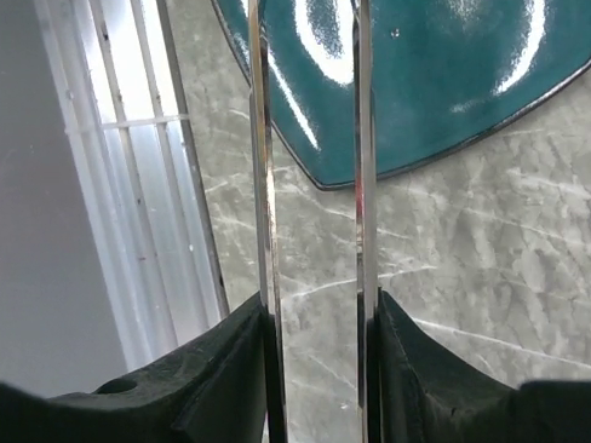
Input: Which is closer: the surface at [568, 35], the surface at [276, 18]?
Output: Going with the surface at [568, 35].
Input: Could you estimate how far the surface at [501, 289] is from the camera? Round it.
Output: That's 29 centimetres.
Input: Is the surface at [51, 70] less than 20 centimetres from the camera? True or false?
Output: false
